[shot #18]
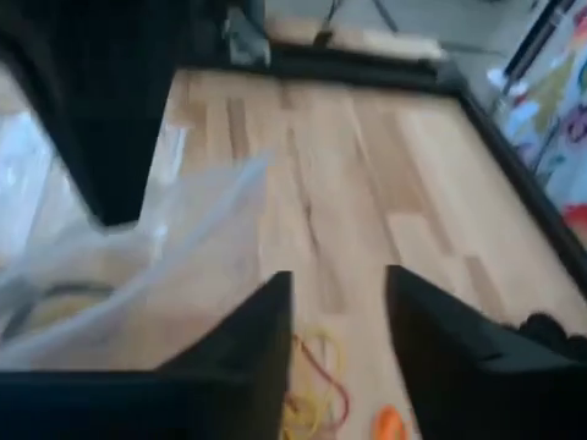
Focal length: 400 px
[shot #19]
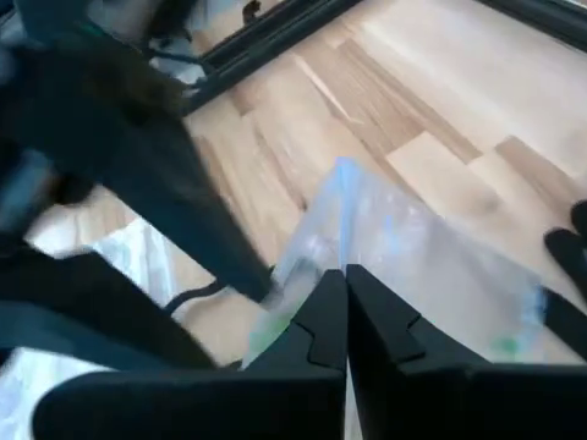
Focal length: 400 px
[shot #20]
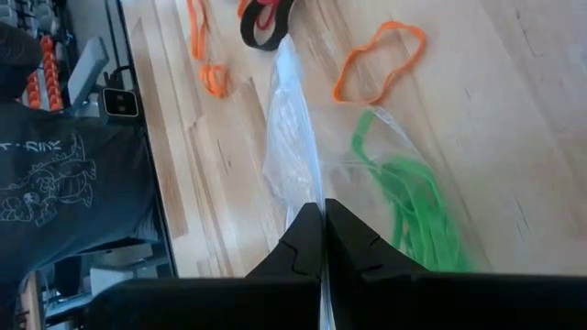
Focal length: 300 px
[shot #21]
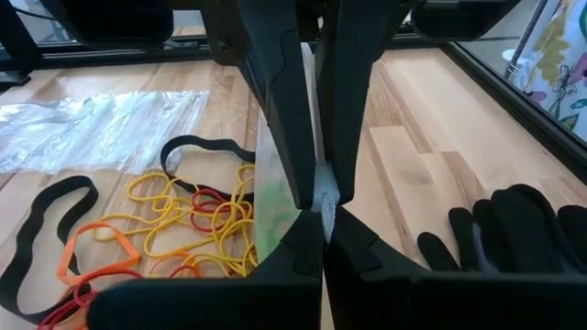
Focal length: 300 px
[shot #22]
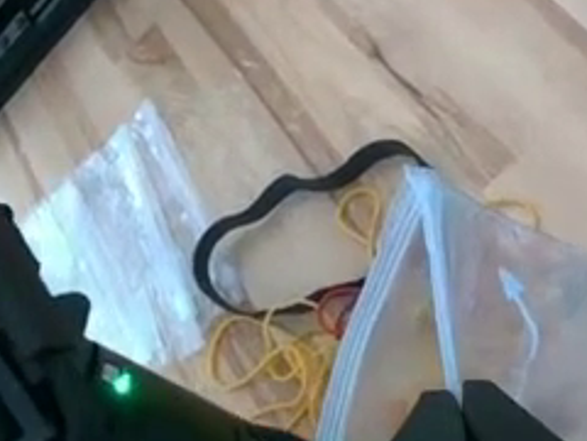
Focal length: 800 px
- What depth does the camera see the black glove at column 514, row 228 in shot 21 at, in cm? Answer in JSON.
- {"value_cm": 21.9}
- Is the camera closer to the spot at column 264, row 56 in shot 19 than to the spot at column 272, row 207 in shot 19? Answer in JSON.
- {"value": false}
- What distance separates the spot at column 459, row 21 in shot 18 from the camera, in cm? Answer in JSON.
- {"value_cm": 300.5}
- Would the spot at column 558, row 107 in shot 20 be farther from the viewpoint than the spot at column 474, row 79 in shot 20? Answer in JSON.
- {"value": false}
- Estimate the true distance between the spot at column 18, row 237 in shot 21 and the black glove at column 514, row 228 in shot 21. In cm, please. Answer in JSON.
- {"value_cm": 40.1}
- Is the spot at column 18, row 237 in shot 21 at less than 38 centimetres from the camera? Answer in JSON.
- {"value": true}
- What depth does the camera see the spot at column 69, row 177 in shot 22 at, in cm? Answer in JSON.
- {"value_cm": 55.7}
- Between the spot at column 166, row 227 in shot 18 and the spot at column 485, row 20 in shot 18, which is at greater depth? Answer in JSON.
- {"value": "spot at column 485, row 20 in shot 18"}
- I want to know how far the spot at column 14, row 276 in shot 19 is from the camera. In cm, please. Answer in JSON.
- {"value_cm": 12.0}
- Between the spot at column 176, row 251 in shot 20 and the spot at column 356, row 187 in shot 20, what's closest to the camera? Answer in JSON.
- {"value": "spot at column 356, row 187 in shot 20"}
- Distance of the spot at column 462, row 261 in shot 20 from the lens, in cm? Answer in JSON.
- {"value_cm": 17.1}
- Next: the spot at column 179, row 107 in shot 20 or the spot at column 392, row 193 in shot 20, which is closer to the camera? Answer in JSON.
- {"value": "spot at column 392, row 193 in shot 20"}
